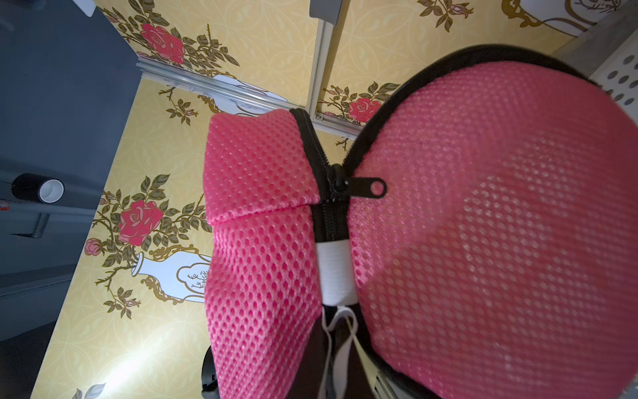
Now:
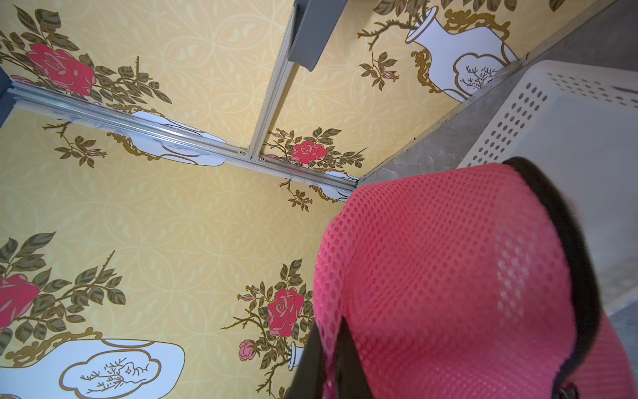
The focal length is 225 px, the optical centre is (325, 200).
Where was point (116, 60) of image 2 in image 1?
[193, 29]
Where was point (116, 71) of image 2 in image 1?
[195, 40]
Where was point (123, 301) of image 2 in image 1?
[210, 230]
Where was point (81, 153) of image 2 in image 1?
[181, 113]
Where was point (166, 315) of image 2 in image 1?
hidden
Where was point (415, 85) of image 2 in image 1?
[498, 19]
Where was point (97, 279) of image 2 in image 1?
[194, 211]
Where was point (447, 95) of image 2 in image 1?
[551, 28]
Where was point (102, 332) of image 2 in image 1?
[198, 249]
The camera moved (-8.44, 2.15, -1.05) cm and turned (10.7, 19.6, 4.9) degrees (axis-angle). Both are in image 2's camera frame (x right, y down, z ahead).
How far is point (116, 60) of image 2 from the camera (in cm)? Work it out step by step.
In image 1: (193, 29)
Lens distortion: small, but non-square pixels can throw off triangulation
Depth ~ 48.4 cm
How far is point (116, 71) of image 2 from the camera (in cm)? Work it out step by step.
In image 1: (195, 40)
Lens distortion: small, but non-square pixels can throw off triangulation
Depth ~ 50.8 cm
